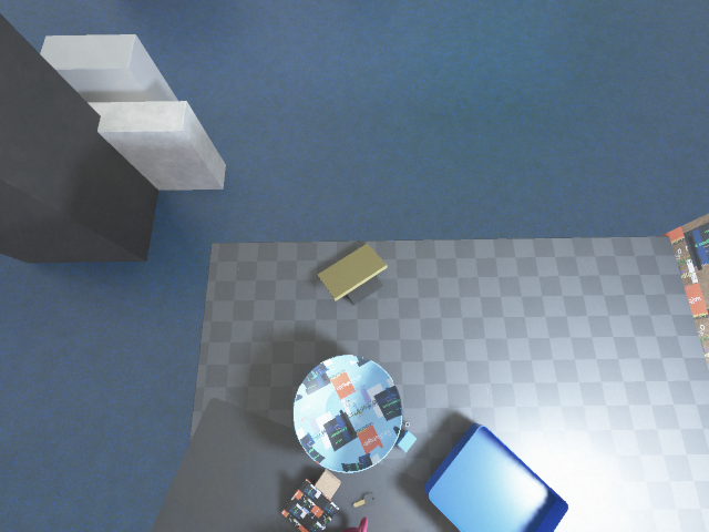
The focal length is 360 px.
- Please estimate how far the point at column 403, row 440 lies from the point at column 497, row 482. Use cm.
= 22
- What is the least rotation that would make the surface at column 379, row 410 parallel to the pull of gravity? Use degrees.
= 61
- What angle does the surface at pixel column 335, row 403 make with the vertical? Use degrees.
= 90
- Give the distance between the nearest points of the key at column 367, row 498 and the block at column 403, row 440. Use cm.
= 11
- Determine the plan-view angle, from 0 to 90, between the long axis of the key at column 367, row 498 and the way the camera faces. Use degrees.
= 74
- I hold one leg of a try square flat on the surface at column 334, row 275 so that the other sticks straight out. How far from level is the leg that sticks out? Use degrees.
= 70
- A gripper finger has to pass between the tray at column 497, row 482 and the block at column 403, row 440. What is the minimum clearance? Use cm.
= 8
